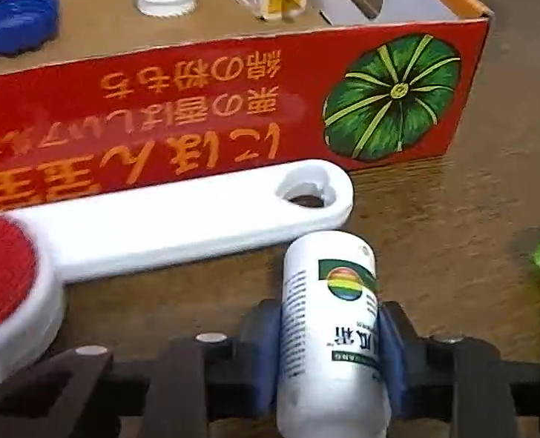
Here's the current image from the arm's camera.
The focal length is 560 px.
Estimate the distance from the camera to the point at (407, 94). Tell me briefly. About 20.5 cm.
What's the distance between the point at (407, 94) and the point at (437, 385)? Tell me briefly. 13.6 cm or so.
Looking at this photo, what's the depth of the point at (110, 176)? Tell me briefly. Close to 18.9 cm.
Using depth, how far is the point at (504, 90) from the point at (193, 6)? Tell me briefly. Best guess: 19.6 cm.
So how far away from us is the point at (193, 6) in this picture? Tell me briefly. Maybe 32.8 cm.
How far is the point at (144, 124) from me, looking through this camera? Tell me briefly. Around 17.8 cm.
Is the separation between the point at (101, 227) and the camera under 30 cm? yes
